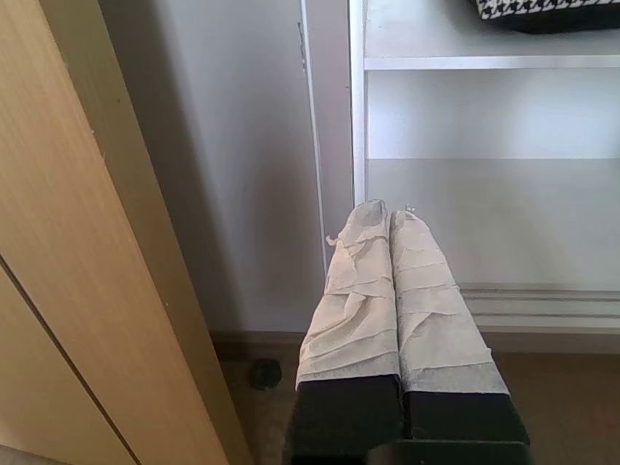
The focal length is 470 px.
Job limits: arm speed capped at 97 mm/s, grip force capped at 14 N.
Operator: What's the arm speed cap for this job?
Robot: The arm speed is capped at 97 mm/s.
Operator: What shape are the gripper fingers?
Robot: Long and tapered toward the tips
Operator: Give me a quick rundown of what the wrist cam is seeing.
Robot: The gripper's two taped fingers point into a white shelving unit, with a light wood panel on the left. A black and white patterned fabric item is on the shelf at the top right. The floor below is brown, with a small dark round thing near the base of the unit.
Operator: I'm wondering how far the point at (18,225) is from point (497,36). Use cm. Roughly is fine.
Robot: About 68 cm.
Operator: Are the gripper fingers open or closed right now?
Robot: They're closed, or very nearly so, with the two fingers side by side.
